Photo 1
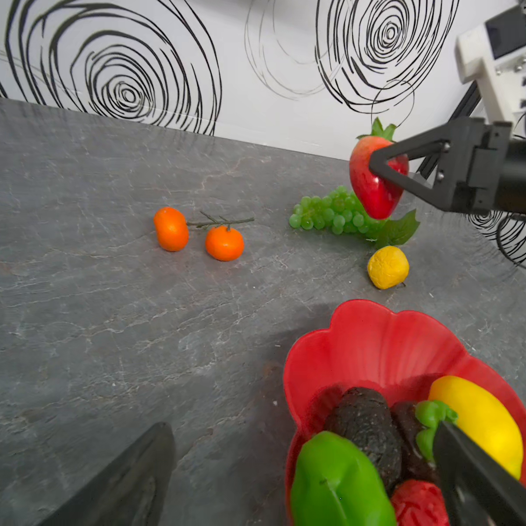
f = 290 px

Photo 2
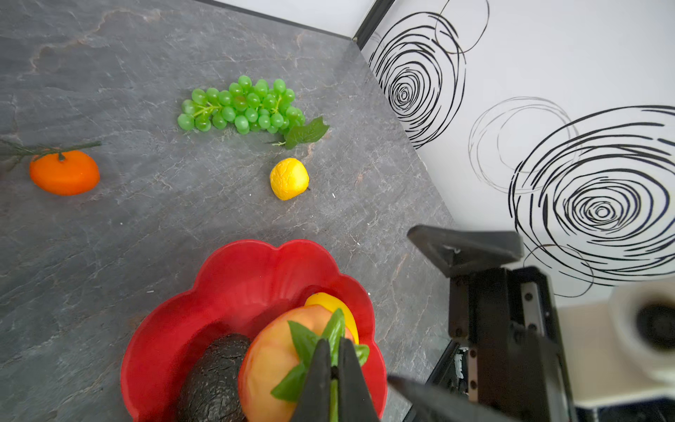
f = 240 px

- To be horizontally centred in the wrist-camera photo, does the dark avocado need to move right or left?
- right
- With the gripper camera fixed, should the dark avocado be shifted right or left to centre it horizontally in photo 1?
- left
